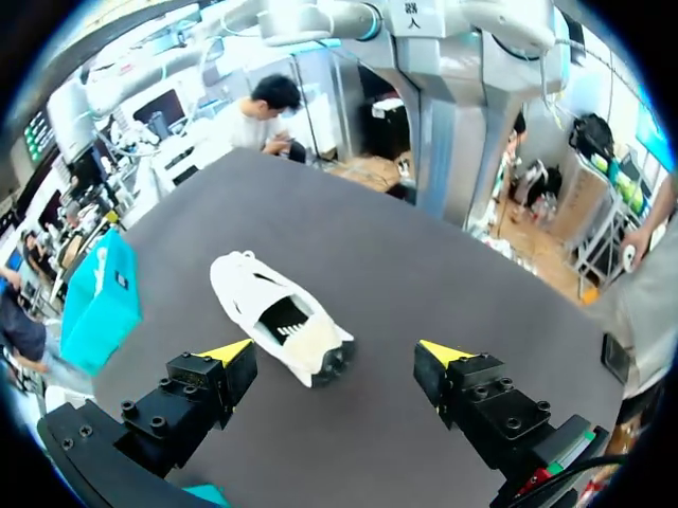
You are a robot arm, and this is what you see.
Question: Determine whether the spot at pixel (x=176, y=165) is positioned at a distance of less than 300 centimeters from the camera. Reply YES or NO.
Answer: YES

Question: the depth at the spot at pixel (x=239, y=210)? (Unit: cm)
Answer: 56.3 centimeters

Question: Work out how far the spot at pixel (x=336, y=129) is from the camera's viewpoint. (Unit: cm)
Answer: 184.7 centimeters

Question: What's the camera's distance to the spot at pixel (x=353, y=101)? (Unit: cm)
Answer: 156.8 centimeters

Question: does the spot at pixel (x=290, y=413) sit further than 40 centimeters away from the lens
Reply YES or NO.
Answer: NO

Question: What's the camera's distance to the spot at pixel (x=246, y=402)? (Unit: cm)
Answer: 26.2 centimeters

